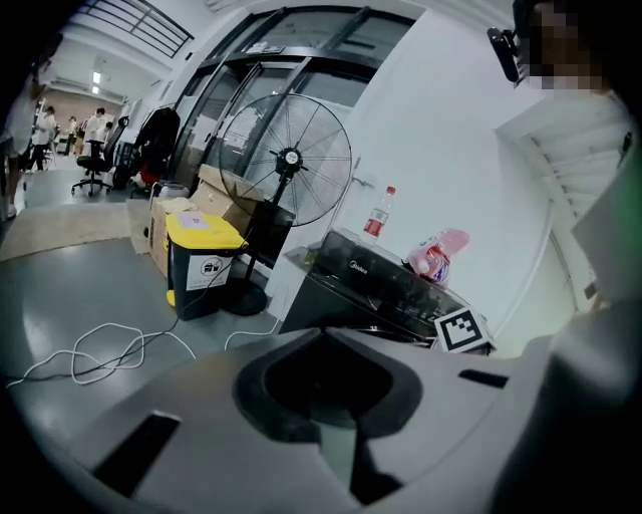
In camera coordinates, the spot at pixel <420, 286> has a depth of 13 inches.
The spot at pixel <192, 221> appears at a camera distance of 25 inches.
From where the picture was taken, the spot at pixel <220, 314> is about 34 inches away.
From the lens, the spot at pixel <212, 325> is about 30 inches away.
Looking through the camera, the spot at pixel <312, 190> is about 40 inches away.
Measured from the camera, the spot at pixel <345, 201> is 40 inches away.
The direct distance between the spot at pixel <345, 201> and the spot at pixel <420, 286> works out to 33 inches.
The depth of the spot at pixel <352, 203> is 40 inches.
